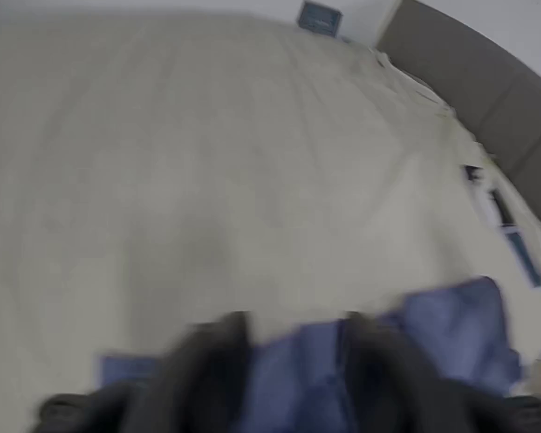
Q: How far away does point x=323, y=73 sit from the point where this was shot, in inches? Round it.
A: About 23 in
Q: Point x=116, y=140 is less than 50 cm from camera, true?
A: Yes
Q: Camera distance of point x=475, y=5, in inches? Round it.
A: About 30 in
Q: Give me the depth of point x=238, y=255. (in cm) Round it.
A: About 26 cm
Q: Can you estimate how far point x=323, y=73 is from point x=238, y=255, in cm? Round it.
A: About 53 cm
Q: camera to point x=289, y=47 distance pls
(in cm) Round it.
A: About 65 cm
